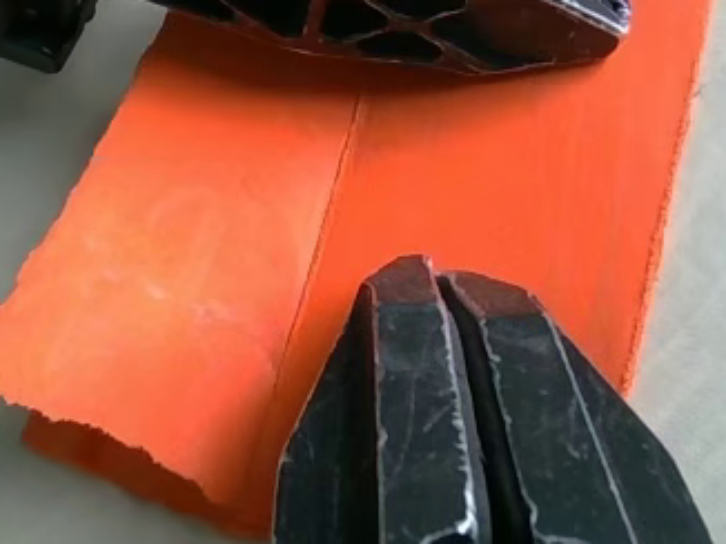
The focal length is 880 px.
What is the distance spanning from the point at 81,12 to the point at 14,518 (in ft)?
0.232

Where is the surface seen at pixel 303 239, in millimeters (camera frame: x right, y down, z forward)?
(-7, -4, 111)

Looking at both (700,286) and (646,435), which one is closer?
(646,435)

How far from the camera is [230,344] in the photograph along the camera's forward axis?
106mm

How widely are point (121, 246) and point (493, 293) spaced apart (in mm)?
47

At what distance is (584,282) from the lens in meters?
0.099

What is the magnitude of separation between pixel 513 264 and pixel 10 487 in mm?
71

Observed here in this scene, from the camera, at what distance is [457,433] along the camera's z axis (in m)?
0.066

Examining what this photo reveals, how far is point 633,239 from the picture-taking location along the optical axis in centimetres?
9.7

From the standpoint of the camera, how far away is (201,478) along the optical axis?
10.2 centimetres

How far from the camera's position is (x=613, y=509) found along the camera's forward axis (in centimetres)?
6.3

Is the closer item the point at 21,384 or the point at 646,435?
the point at 646,435

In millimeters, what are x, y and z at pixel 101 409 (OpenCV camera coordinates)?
(-29, 15, 100)

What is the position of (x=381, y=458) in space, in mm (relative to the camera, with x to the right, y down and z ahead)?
(1, 13, 64)

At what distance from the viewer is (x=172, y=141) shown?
11.2 centimetres

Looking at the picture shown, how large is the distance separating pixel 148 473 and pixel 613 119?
0.241ft

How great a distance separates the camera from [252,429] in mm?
104

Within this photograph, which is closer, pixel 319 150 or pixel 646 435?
pixel 646 435

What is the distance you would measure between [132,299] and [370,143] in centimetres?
3.6

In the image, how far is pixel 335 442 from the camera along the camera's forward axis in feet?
0.230

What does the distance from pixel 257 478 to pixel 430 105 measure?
52 mm
